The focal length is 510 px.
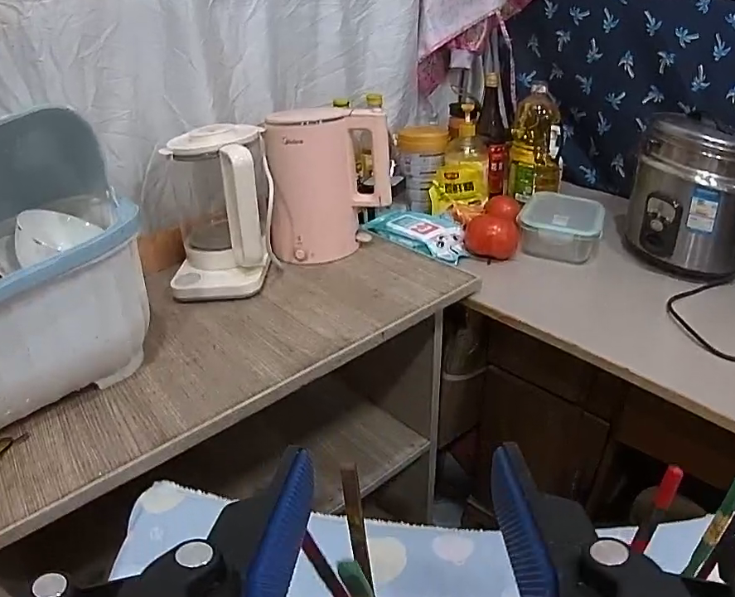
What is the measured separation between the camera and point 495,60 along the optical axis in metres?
1.12

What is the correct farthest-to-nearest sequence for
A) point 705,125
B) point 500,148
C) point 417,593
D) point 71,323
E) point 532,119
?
point 500,148 → point 532,119 → point 705,125 → point 71,323 → point 417,593

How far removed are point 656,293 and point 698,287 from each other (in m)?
0.10

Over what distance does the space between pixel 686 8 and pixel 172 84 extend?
3.260 ft

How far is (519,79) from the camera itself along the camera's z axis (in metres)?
1.18

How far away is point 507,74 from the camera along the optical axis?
113.1cm

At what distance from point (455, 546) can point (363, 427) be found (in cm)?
58.0

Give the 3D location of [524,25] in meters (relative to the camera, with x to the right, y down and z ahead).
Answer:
(0.381, -0.690, 1.105)

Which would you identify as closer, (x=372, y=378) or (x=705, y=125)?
(x=705, y=125)

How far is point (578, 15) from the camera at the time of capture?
982mm

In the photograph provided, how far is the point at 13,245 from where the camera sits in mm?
559

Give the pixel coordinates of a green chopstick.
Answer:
(360, 594)

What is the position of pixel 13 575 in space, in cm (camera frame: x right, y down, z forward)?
(-43.4, 32.2, 43.5)

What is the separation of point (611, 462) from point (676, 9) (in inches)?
36.53

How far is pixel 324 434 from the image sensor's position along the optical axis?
948 mm

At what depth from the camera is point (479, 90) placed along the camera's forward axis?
3.543 feet

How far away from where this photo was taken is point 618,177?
1126 mm

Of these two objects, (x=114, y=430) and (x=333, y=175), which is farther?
(x=333, y=175)
